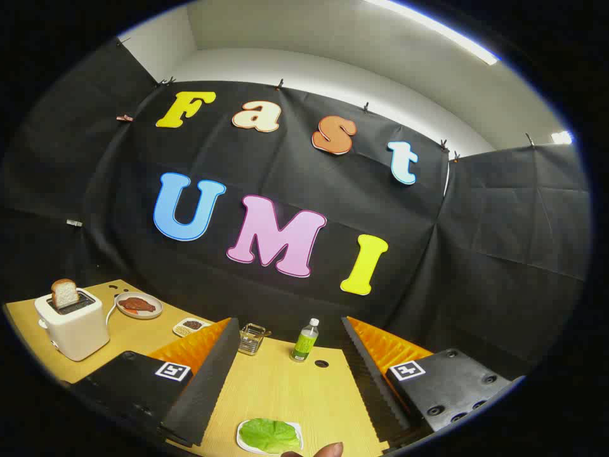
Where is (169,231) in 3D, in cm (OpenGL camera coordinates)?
(-59.4, -0.8, -77.8)

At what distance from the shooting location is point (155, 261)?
2.494ft

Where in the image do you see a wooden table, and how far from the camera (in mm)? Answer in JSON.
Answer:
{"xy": [288, 386], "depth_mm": 421}

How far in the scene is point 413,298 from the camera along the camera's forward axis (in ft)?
2.815

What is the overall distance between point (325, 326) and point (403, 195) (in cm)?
78.3

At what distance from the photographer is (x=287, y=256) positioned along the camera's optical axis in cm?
82.7

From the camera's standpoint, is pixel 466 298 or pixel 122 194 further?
pixel 122 194

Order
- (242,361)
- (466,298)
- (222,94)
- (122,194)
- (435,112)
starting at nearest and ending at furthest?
(242,361), (466,298), (122,194), (222,94), (435,112)

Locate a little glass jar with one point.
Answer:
(251, 337)

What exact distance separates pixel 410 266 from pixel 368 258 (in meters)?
0.232

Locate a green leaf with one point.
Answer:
(269, 435)

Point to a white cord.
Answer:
(106, 318)

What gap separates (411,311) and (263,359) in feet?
2.384

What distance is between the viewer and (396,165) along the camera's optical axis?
91.8 cm

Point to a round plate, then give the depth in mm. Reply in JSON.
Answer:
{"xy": [139, 305], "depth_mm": 559}

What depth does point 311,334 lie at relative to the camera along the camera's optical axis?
589 millimetres

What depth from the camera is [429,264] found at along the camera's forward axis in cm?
88.2

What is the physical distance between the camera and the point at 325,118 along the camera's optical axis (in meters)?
0.897

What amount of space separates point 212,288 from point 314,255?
46.4cm

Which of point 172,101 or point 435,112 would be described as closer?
point 172,101

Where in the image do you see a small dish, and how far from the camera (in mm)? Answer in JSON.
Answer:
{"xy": [189, 326], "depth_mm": 587}

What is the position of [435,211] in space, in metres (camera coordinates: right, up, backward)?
(0.684, 0.111, -0.931)

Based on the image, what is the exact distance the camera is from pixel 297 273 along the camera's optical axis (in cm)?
82.6
